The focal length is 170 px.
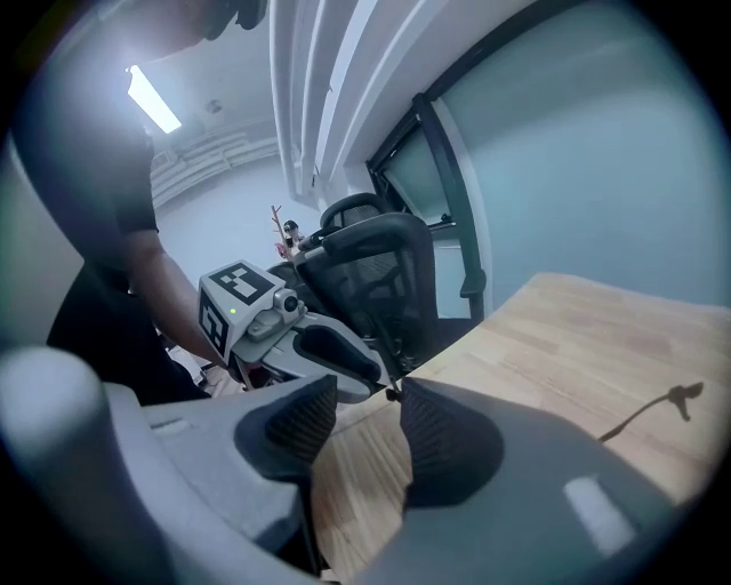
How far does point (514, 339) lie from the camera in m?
0.260

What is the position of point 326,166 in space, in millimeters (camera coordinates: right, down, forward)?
(-510, -1547, 1849)

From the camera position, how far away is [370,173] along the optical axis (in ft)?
5.554

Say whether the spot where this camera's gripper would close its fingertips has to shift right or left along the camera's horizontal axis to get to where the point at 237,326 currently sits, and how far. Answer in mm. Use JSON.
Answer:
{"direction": "left", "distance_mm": 97}

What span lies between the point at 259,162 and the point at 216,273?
3047 mm

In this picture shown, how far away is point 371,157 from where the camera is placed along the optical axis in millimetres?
1545

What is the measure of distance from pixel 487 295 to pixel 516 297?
2.807 ft

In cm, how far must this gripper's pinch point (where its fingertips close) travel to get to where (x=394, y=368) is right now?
54.2

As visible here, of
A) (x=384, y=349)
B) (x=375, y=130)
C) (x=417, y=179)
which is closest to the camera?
(x=384, y=349)

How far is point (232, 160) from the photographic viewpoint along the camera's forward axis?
5.590 ft

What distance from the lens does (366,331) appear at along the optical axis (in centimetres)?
68.4

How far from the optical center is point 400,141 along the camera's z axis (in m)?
1.116

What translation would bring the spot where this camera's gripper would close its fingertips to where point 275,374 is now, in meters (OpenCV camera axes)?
(-0.076, 0.023, 0.030)

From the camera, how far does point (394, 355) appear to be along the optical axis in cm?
58.1

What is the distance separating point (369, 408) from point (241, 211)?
112.88 inches

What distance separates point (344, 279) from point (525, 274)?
1014mm

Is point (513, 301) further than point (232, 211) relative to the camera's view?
No

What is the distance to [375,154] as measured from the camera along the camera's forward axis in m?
1.476

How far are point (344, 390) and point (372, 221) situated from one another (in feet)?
0.985

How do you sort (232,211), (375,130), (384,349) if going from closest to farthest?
(384,349), (375,130), (232,211)

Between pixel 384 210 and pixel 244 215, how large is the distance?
257.5cm

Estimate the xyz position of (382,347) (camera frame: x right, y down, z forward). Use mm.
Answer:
(51, 197, 570)

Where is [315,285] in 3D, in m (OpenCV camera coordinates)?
(-0.197, -0.020, 0.647)

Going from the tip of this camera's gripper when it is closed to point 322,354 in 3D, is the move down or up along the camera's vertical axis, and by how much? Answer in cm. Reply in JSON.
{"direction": "down", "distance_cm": 2.5}

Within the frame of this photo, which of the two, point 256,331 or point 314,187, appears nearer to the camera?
point 256,331

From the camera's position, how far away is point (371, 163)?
1605 millimetres

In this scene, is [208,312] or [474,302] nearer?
[208,312]
